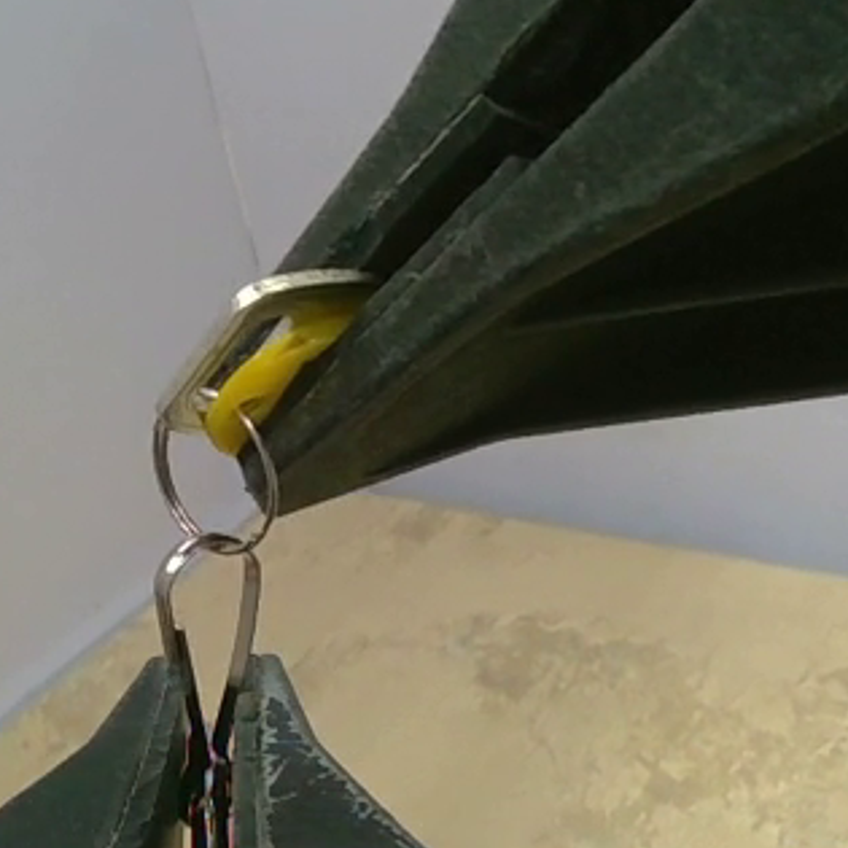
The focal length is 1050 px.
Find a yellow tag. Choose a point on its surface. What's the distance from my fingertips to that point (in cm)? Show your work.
Where the fingertips would meet: pixel (216, 681), depth ≈ 14.8 cm
Yellow tag: pixel (257, 386), depth ≈ 10.7 cm
Forward = object depth - fingertip depth = 10.7 - 14.8 = -4.1 cm
Right of the fingertips ≈ 0.6 cm
Down from the fingertips ≈ -3.7 cm
Straight-line distance = √(forward² + right² + down²) = √((-4.1)² + 0.6² + (-3.7)²) = 5.6 cm
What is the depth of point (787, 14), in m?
0.070
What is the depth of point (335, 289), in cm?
10.1
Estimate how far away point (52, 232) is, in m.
0.759
